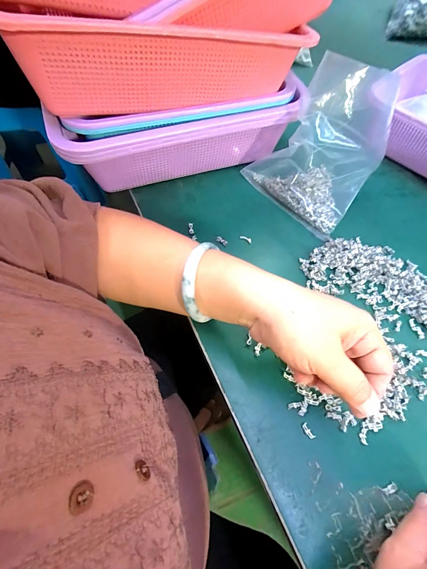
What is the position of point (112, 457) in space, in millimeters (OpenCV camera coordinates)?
(-58, 100, 159)

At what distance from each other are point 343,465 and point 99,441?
0.642 ft

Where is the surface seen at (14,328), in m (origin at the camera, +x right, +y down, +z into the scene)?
(-0.113, 0.025, 0.157)

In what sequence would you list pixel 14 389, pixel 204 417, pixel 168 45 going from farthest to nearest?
pixel 204 417, pixel 168 45, pixel 14 389

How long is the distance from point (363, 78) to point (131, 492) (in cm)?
45.2

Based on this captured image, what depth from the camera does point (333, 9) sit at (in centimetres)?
74.0

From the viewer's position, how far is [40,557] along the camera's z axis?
0.403ft

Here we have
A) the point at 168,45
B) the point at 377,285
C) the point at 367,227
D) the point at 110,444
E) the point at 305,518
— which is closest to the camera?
the point at 110,444

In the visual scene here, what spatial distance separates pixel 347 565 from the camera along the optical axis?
0.199 m

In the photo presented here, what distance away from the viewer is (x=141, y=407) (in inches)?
7.67

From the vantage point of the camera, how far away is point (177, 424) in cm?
30.8

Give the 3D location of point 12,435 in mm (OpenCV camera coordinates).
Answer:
(-96, 72, 133)

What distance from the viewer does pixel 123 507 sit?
6.17 inches

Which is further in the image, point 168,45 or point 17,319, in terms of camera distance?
point 168,45

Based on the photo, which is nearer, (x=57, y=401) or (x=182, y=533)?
(x=57, y=401)

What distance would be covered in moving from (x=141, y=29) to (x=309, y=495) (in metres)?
0.382

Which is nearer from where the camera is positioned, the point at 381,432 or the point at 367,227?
the point at 381,432

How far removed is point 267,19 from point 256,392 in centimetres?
36.5

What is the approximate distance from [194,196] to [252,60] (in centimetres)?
15.4

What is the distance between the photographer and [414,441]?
9.37 inches

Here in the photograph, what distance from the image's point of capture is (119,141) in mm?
283

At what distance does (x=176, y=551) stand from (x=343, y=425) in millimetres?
158

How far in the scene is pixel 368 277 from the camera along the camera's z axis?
12.36 inches
